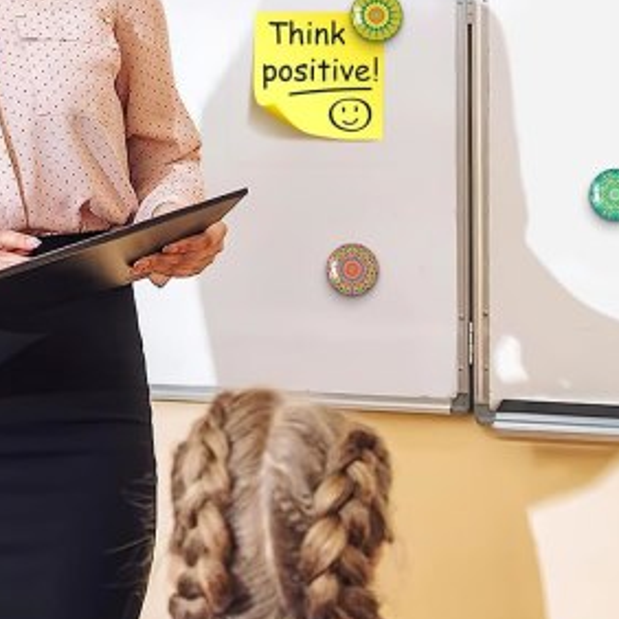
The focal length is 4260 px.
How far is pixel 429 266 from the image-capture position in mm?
6208

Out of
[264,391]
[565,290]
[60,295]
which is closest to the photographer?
[264,391]

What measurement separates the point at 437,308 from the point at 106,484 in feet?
4.28

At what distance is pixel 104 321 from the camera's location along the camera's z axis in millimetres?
4988

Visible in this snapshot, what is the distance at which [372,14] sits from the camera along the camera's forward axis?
6221mm

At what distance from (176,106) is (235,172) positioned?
115 cm

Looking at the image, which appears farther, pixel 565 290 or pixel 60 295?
pixel 565 290

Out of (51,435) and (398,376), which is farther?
(398,376)

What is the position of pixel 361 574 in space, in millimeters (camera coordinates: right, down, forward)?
(41, 212, 3430)

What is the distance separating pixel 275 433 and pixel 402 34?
2.79 metres

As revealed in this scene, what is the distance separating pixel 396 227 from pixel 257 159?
0.85ft

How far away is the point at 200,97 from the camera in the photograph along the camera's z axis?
6.41 metres

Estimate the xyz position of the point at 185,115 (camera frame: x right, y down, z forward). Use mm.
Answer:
(-154, -241, 5283)

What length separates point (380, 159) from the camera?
624 cm

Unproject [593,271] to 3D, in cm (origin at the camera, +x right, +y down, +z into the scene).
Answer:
(41, -5, 609)

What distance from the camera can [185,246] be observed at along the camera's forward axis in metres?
4.96

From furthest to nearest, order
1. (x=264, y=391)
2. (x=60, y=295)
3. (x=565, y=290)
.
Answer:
(x=565, y=290) > (x=60, y=295) > (x=264, y=391)

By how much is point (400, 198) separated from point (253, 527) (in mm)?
2805

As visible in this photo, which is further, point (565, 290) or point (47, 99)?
point (565, 290)

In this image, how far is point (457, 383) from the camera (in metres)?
6.21

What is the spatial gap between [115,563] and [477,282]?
51.4 inches

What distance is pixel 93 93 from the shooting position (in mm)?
5017

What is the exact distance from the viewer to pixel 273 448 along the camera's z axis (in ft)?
11.4
